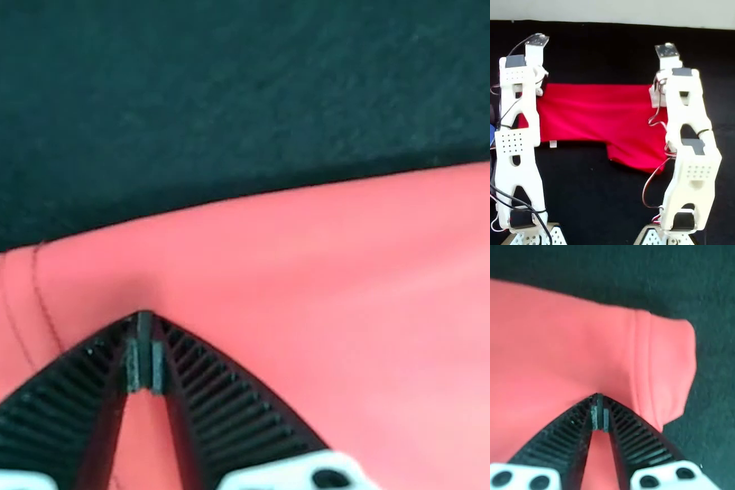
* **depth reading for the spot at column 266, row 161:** 6 in
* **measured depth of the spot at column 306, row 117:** 6 in
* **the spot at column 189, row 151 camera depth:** 6 in
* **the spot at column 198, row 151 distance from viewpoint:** 6 in
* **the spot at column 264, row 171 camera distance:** 6 in
